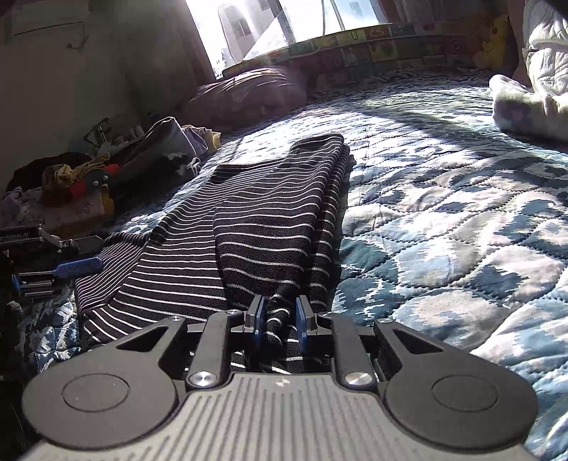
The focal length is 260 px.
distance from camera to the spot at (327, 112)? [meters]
Roughly 0.842 meters from the viewpoint.

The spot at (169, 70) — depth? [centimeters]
I'd say 175.3 centimeters.

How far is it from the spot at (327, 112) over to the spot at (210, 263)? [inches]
That's roughly 31.7 inches.

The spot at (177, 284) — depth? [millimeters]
214 millimeters.

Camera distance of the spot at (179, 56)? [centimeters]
Maybe 166.9 centimeters.

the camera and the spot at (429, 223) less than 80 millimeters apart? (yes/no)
no

